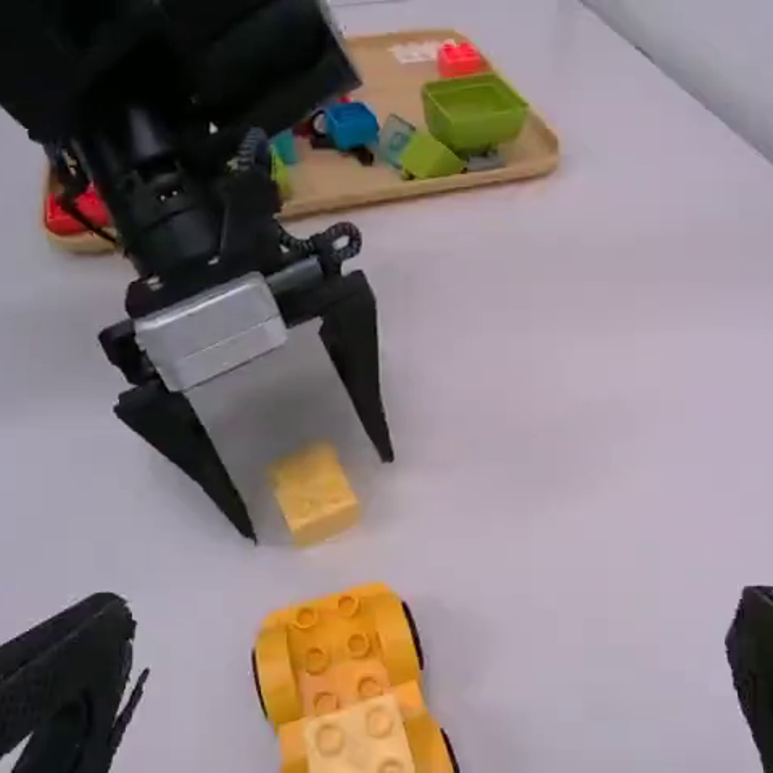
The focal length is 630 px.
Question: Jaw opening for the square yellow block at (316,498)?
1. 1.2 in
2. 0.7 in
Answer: 1.

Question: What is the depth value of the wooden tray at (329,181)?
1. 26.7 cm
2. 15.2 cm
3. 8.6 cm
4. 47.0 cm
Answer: 4.

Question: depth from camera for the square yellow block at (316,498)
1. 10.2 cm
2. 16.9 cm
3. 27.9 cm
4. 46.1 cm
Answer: 3.

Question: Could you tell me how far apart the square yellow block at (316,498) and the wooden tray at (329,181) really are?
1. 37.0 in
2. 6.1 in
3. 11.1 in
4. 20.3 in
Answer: 3.

